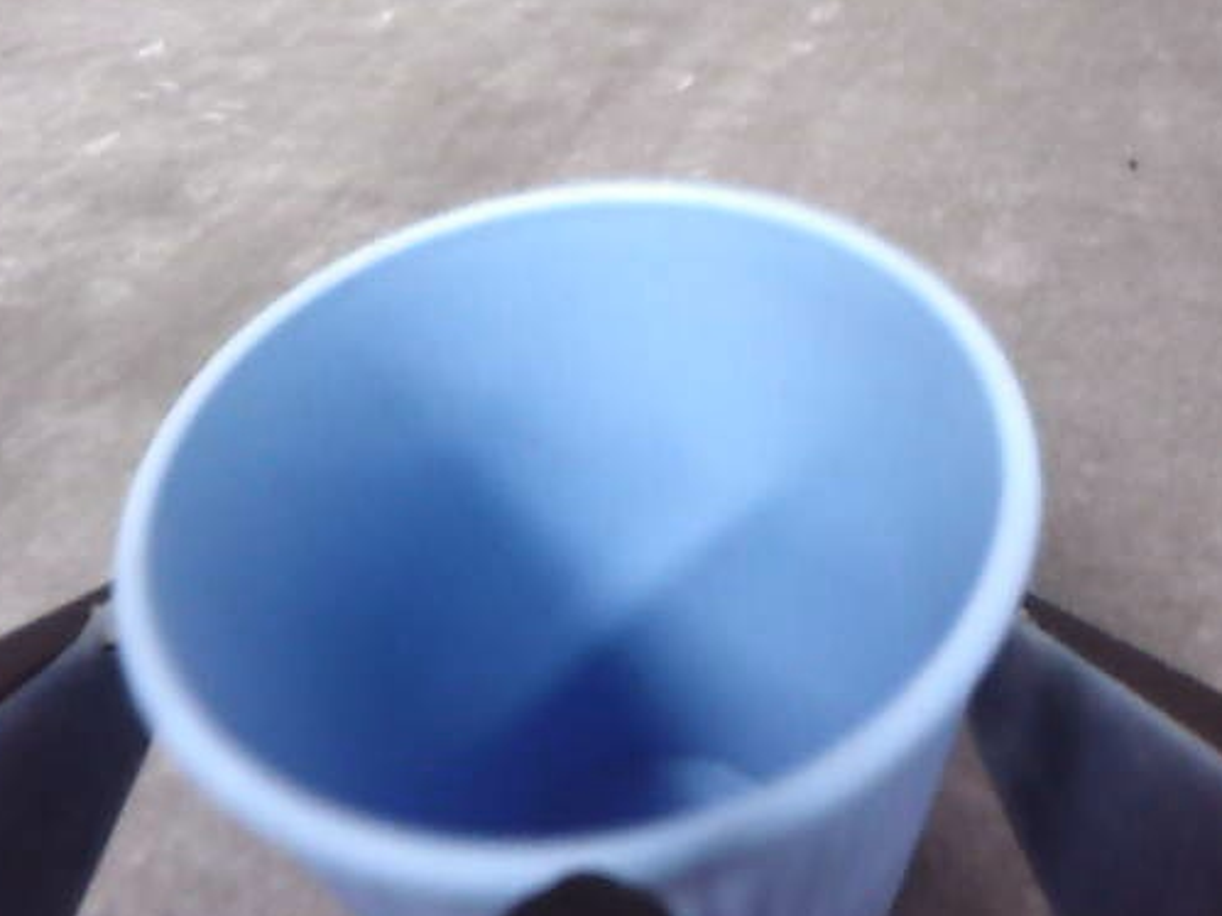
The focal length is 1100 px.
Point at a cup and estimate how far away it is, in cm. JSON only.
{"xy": [576, 530], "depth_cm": 15.1}
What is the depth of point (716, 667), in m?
0.160
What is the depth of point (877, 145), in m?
0.329
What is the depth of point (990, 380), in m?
0.098
